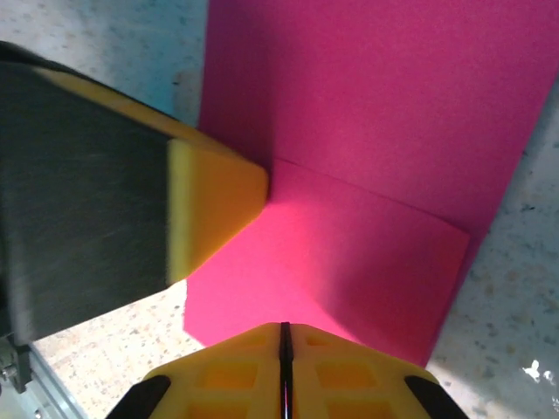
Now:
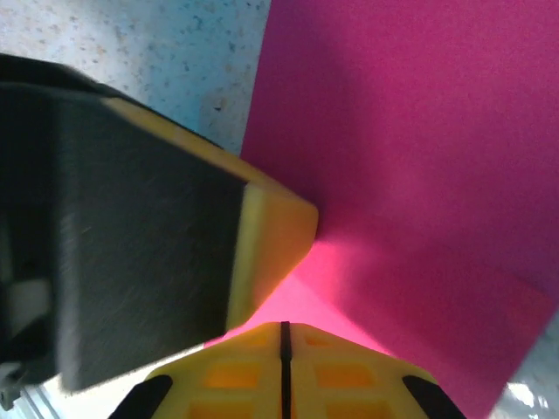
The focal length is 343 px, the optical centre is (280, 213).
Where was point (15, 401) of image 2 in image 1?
[27, 385]
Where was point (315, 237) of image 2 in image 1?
[267, 198]
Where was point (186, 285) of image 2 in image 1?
[124, 238]
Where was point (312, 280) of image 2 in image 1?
[269, 242]
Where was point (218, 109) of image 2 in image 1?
[176, 84]
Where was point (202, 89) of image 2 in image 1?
[160, 65]
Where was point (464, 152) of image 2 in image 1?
[391, 103]
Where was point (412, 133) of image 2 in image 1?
[345, 90]
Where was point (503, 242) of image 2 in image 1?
[431, 188]
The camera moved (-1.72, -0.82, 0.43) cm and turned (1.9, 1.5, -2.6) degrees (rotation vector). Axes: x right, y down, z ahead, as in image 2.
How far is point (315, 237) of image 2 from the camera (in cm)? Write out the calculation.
Same point in image 1: (267, 198)
Lens distortion: small
Corrected for the turn = (267, 198) rotated by (-1.9, -1.5, 2.6) degrees = (258, 209)
Disparity in x = 258 − 315 = -57 px
Pixels from centre = 258 − 280 = -22 px
Depth = (focal length × move right − pixels from centre × move ahead) / disparity = (343 × (-1.72) − (-22) × 0.43) / (-57) = (-589.96 − (-9.46)) / (-57) = -580.5 / (-57) = 10.2 cm
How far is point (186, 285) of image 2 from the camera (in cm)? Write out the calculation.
Same point in image 1: (124, 238)
Lens distortion: small
Corrected for the turn = (124, 238) rotated by (-1.9, -1.5, 2.6) degrees = (111, 242)
Disparity in x = 111 − 186 = -75 px
Pixels from centre = 111 − 280 = -169 px
Depth = (focal length × move right − pixels from centre × move ahead) / disparity = (343 × (-1.72) − (-169) × 0.43) / (-75) = (-589.96 − (-72.67)) / (-75) = -517.29 / (-75) = 6.9 cm
